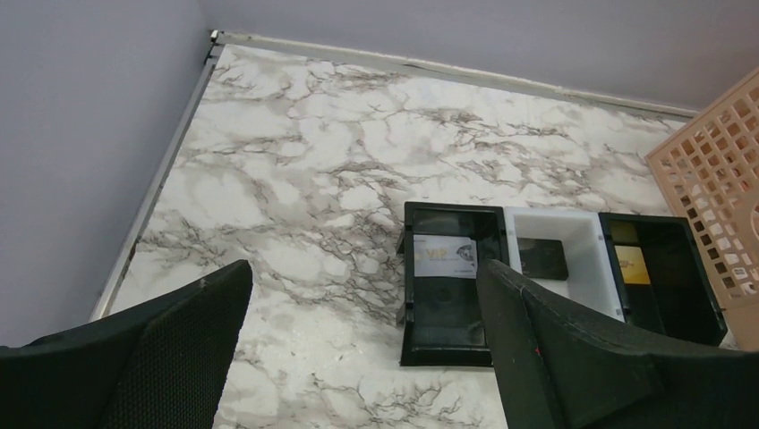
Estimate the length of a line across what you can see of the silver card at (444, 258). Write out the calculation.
True span ≈ 5.4 cm
Opposite edges: (444, 276), (446, 236)
Span in pixels = sqrt((446 - 444)^2 + (276 - 236)^2) = 40 px
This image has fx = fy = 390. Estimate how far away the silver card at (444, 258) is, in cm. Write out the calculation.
Distance = focal length * true span / span in pixels = 390 * 5.4 / 40 = 52.6 cm
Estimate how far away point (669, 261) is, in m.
0.498
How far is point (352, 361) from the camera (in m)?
0.449
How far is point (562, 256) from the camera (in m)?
0.520
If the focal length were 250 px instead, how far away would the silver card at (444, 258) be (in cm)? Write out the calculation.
Distance = focal length * true span / span in pixels = 250 * 5.4 / 40 = 33.8 cm
